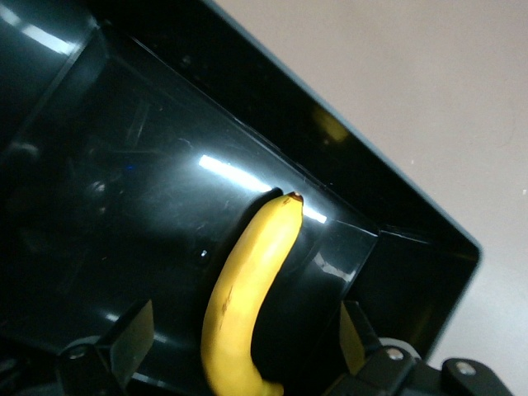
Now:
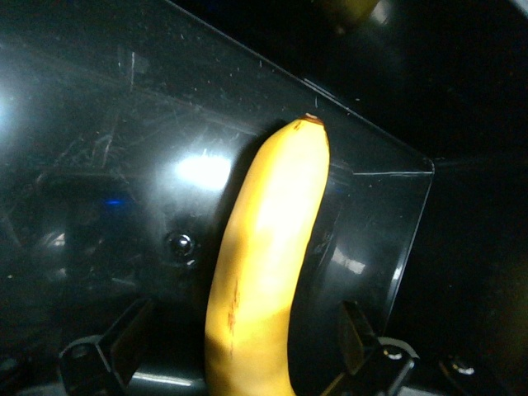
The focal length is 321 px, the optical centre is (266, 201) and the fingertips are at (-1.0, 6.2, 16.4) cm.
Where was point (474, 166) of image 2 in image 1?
[404, 238]
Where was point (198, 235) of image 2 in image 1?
[213, 251]
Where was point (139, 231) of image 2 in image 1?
[177, 245]
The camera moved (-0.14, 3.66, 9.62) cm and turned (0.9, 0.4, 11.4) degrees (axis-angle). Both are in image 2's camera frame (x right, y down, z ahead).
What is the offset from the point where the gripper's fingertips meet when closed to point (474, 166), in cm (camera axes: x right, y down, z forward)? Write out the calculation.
Same point in image 1: (404, 238)
Lens distortion: small
Corrected for the turn = (404, 238) rotated by (-0.9, -0.4, -11.4) degrees = (407, 215)
Shift in x = 407 − 474 = -67 px
Pixels from centre = 407 − 266 = 141 px
Depth = (focal length × move right − pixels from centre × move ahead) ÷ shift = (321 × (-0.14) − 141 × 9.62) ÷ (-67) = (-44.94 − 1356.42) ÷ (-67) = -1401.36 ÷ (-67) = 20.9 cm
Right of the camera ≈ 13.7 cm
Down from the camera ≈ -2.3 cm
Offset = (right, down, depth) − fingertips = (13.7, -2.3, 20.9) − (-1.0, 6.2, 16.4) = (14.7, -8.5, 4.5) cm
Would the fingertips close on that exact spot? no
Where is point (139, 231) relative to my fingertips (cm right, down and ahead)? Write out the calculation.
Same point in image 1: (177, 245)
Lens distortion: small
Corrected for the turn = (177, 245) rotated by (-0.9, -0.4, -11.4) degrees = (185, 267)
Shift in x = 185 − 139 = 46 px
Pixels from centre = 185 − 266 = -81 px
Depth = (focal length × move right − pixels from centre × move ahead) ÷ shift = (321 × (-0.14) − (-81) × 9.62) ÷ 46 = (-44.94 − (-779.22)) ÷ 46 = 734.28 ÷ 46 = 16.0 cm
Right of the camera = (x − centre x) × depth ÷ focal length = (139 − 266) × 16.0 ÷ 321 = -6.3 cm
Down from the camera = (y − centre y) × depth ÷ focal length = (231 − 201) × 16.0 ÷ 321 = 1.5 cm
Offset = (right, down, depth) − fingertips = (-6.3, 1.5, 16.0) − (-1.0, 6.2, 16.4) = (-5.3, -4.7, -0.4) cm
Would the fingertips close on that exact spot? no
